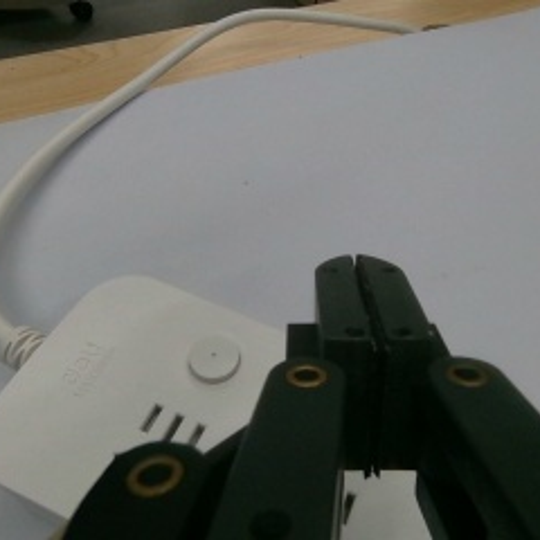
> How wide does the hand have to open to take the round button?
For the round button, the width is 1.4 centimetres.
